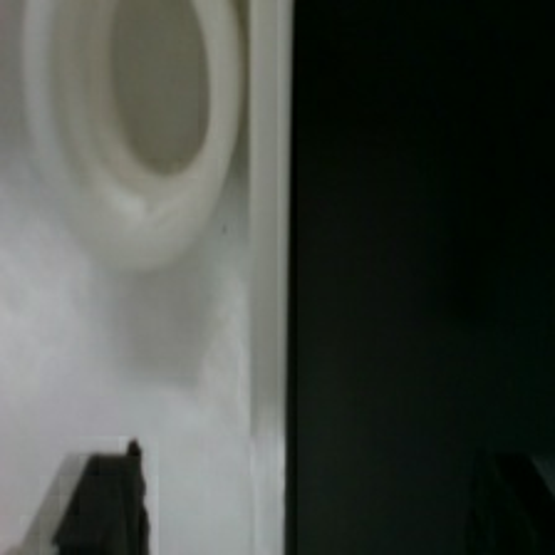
Query: Would you say the spot at pixel x=536, y=305 sits under 20 centimeters away from the camera?
Result: yes
Query: Measure the spot at pixel x=422, y=167 to the spot at pixel x=221, y=390, straight line.
Result: The Euclidean distance from the spot at pixel x=422, y=167 to the spot at pixel x=221, y=390 measures 6 centimeters.
Query: Depth to the spot at pixel x=8, y=139, please.
Result: Along the camera's viewing axis, the spot at pixel x=8, y=139 is 10 centimeters out.
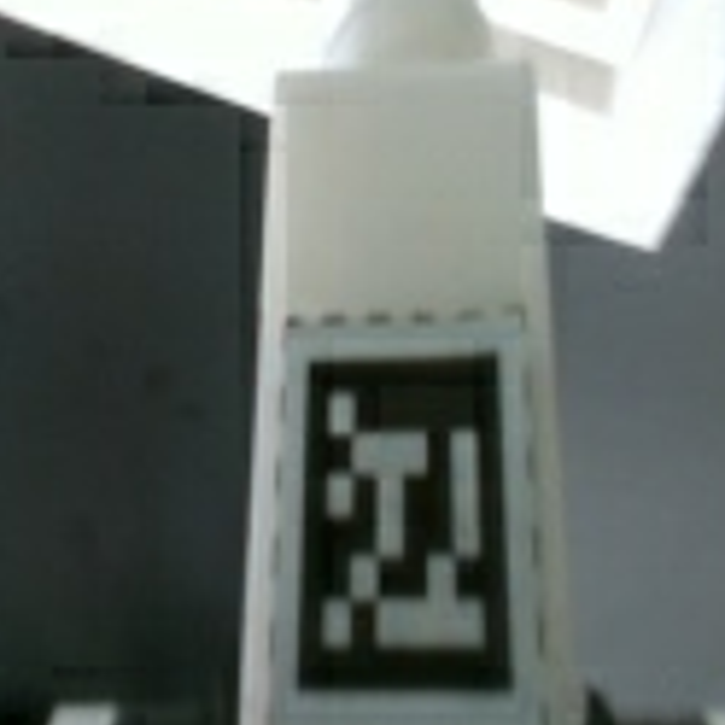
Query: Would you say the spot at pixel x=254, y=301 sits under 60 centimeters away from the camera?
Result: yes
Query: Measure the spot at pixel x=178, y=622 to the spot at pixel x=593, y=108, straight line.
Result: The Euclidean distance from the spot at pixel x=178, y=622 to the spot at pixel x=593, y=108 measures 23 centimeters.
Query: Depth to the spot at pixel x=225, y=622, please.
Result: Along the camera's viewing axis, the spot at pixel x=225, y=622 is 36 centimeters out.
